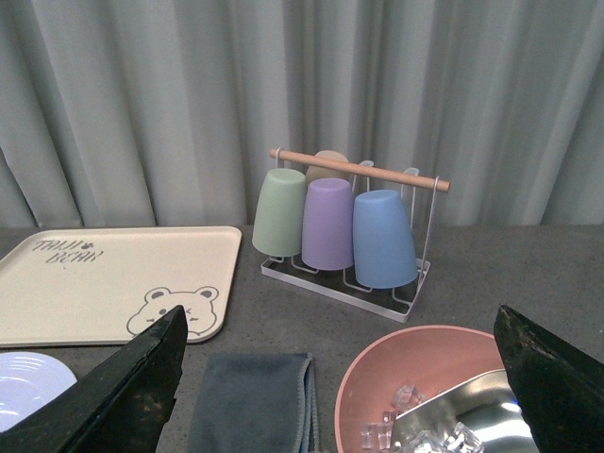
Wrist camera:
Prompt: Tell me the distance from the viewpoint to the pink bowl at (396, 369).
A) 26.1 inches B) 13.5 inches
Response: B)

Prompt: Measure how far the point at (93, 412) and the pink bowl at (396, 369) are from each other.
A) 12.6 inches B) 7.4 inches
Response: A)

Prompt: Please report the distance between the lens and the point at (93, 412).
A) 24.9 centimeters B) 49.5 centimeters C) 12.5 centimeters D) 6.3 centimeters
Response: D)

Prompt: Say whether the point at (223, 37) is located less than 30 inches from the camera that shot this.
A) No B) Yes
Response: B)

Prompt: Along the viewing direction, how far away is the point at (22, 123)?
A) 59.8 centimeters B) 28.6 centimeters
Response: A)

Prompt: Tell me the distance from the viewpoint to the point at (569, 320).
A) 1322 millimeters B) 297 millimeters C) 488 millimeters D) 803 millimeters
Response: C)

